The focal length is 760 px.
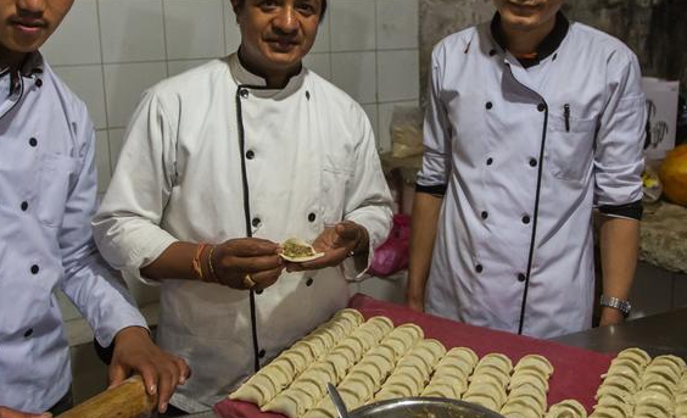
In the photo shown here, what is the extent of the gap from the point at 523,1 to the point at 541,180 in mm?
533

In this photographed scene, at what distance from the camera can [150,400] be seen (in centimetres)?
147

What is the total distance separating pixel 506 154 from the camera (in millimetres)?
2264

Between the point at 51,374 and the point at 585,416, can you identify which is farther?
the point at 51,374

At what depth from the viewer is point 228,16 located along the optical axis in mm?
3550

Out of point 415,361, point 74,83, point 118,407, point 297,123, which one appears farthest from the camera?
point 74,83

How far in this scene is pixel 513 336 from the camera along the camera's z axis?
1.78 m

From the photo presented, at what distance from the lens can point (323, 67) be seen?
3863 millimetres

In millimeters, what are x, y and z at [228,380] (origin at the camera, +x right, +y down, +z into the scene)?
(-298, 451, 2029)

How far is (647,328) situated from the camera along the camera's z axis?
189cm

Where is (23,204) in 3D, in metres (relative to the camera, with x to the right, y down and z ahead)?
(-0.68, -0.01, 1.67)

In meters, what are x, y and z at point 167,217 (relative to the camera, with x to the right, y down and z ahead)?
(-0.45, 0.02, 2.02)

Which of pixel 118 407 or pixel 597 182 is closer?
pixel 118 407

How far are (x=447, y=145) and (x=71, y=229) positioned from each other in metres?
1.18

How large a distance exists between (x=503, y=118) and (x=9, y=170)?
134 centimetres

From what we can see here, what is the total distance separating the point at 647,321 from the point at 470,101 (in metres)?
0.82

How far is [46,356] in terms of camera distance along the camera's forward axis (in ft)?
5.76

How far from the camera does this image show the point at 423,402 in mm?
1292

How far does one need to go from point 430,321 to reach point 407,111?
7.64ft

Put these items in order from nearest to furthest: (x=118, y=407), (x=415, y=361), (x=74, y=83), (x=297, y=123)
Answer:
(x=118, y=407), (x=415, y=361), (x=297, y=123), (x=74, y=83)

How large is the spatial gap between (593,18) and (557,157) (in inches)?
84.7

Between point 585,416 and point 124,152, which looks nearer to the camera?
point 585,416

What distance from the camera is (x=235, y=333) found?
201cm
